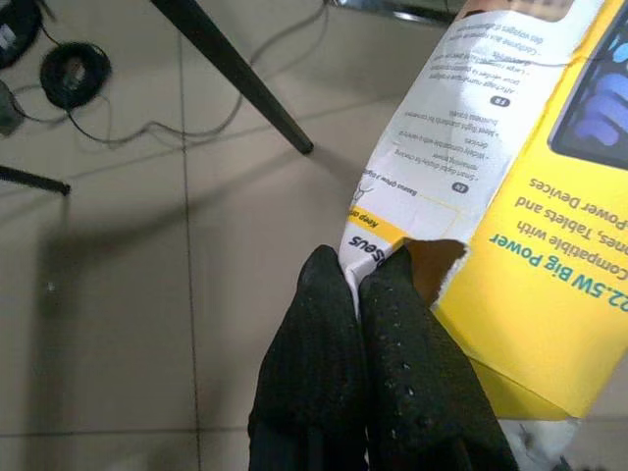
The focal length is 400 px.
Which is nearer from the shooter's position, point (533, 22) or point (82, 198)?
point (533, 22)

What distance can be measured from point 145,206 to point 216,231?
17.4 centimetres

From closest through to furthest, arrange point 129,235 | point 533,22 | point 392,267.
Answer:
point 392,267 < point 533,22 < point 129,235

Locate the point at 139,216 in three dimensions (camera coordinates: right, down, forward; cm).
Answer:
(-37.2, -3.6, 83.4)

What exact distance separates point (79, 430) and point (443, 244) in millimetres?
970

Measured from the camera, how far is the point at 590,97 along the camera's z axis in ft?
0.327

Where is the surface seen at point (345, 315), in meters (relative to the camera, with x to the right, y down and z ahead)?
(0.005, 0.014, 0.069)

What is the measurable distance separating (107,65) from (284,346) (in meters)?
1.037

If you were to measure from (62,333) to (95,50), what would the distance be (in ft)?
2.064

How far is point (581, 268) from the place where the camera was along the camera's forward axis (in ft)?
0.283

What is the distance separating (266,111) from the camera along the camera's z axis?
570mm

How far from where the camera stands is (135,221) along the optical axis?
0.835 m

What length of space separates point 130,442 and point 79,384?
0.162 metres

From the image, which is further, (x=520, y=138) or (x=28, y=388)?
(x=28, y=388)

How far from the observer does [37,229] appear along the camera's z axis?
2.936 feet

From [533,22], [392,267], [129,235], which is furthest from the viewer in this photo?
[129,235]

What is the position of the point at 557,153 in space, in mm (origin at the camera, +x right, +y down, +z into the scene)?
(58, -19, 97)

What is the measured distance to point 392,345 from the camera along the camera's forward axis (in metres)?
0.063

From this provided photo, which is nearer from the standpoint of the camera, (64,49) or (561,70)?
(561,70)

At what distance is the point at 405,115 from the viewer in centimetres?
11.4

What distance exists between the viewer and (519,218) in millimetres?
94

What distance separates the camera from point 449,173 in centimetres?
10.2
